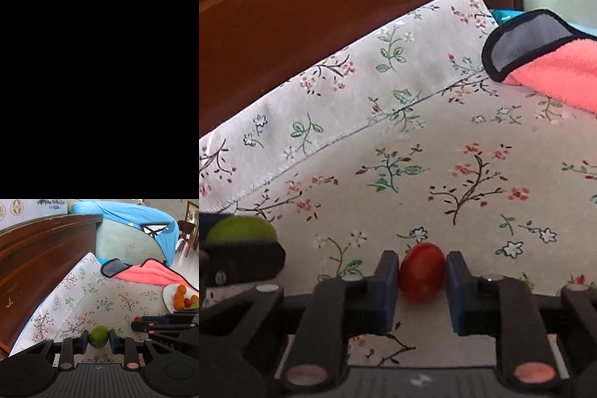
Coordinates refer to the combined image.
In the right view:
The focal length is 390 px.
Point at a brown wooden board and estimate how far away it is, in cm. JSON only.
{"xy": [243, 18], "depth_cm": 23.9}
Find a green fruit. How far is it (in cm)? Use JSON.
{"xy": [241, 230], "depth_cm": 16.1}
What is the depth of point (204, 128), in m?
0.259
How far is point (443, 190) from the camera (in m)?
0.211
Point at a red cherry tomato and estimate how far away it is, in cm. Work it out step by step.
Location: (423, 278)
Opposite edges: (419, 305), (425, 242)
Span in the image = sqrt((425 - 419)^2 + (305 - 242)^2) = 63 px
Real span: about 2.8 cm
Depth = focal length * real span / span in the image = 390 * 2.8 / 63 = 17.3 cm
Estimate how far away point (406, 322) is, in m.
0.160
